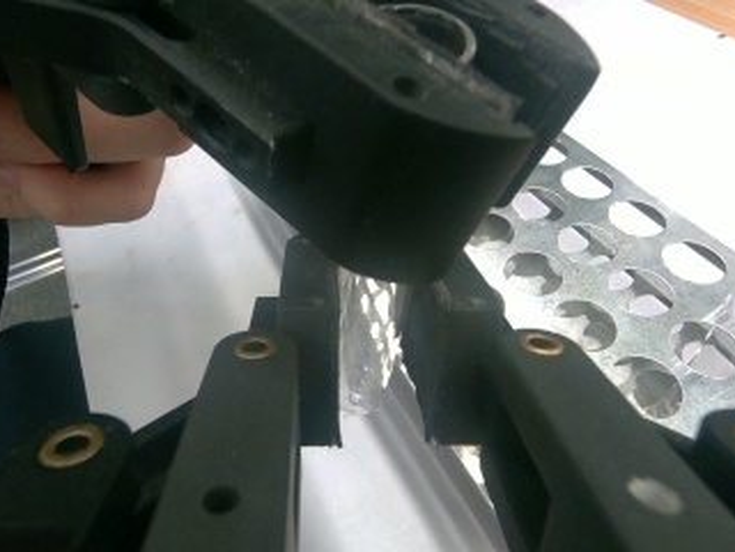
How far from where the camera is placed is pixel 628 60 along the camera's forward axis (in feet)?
1.25

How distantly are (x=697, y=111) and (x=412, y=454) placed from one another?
297 millimetres

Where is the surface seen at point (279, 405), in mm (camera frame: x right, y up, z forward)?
(-11, -16, 61)

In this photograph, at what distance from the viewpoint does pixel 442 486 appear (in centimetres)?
19.7

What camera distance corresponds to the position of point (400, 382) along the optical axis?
0.733 feet

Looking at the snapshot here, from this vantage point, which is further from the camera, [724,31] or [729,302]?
[724,31]

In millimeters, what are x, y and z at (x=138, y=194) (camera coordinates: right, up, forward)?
(-65, 23, 137)

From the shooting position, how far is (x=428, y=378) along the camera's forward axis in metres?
0.09

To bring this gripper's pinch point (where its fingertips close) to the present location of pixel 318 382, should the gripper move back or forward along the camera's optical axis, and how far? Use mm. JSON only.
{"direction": "back", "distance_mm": 34}

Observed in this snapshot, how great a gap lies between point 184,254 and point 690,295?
9.37 inches

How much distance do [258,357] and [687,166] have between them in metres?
0.32

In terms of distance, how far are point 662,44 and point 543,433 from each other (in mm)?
435

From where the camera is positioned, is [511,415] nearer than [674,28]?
Yes

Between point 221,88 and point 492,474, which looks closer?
point 221,88

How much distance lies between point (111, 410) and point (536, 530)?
21.2 cm

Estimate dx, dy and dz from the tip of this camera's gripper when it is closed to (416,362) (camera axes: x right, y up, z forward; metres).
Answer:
(0.008, -0.009, -0.021)

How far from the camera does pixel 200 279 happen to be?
26.8 centimetres

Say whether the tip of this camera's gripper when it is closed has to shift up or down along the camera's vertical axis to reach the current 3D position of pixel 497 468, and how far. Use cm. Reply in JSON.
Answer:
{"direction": "down", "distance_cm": 2.3}

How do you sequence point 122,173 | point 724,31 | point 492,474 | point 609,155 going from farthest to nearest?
1. point 724,31
2. point 609,155
3. point 122,173
4. point 492,474

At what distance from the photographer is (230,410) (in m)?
0.06

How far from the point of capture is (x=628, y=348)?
0.490 feet

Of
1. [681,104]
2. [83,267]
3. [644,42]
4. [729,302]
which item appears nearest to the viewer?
[729,302]

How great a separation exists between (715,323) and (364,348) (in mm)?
117

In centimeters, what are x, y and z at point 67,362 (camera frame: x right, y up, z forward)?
(-18.1, -5.2, 28.7)

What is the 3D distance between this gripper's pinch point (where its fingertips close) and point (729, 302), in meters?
0.12

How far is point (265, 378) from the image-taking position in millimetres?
66

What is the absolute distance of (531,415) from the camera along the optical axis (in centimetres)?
6.5
